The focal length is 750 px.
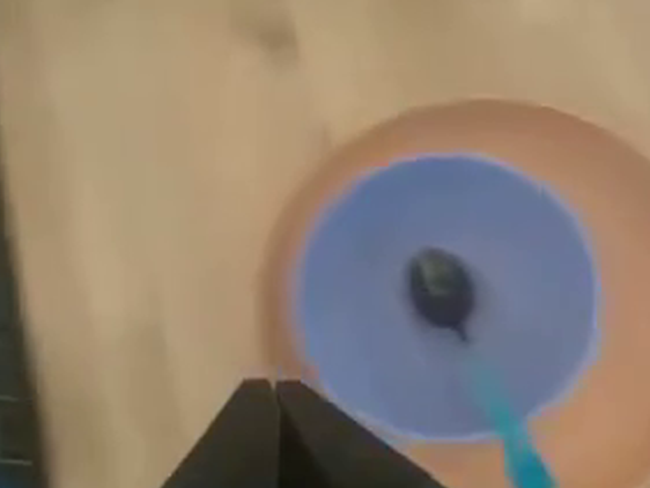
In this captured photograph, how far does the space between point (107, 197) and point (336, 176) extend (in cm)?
16.0

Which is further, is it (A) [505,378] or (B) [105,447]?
(B) [105,447]

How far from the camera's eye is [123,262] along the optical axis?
1.632ft

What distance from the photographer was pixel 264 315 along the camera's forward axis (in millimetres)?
473

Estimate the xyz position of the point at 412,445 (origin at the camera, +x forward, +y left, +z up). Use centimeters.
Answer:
(43.3, -4.9, -11.5)

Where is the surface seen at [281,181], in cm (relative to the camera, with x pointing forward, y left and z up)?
(50.3, 3.1, 4.1)

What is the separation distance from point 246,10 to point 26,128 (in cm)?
18.3

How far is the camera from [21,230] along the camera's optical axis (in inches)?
20.23

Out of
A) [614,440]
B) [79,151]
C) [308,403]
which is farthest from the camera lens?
[79,151]

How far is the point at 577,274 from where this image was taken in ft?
1.38

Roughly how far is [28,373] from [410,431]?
0.875 ft

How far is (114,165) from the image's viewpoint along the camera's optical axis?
521 millimetres

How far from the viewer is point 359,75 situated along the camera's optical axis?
0.52m

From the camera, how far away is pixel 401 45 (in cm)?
52.3

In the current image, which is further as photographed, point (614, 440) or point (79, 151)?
point (79, 151)

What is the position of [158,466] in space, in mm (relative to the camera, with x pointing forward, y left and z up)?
(453, 104, -139)

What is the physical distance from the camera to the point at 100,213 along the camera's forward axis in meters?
0.51

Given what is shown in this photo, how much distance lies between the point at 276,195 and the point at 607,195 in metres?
0.20

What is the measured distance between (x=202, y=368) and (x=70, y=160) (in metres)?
0.18

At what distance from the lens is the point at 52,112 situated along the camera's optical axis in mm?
541

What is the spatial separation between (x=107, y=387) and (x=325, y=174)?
0.648 ft

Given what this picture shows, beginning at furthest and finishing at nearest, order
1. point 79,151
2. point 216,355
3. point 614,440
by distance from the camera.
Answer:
point 79,151, point 216,355, point 614,440

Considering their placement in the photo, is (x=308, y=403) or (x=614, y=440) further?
(x=614, y=440)
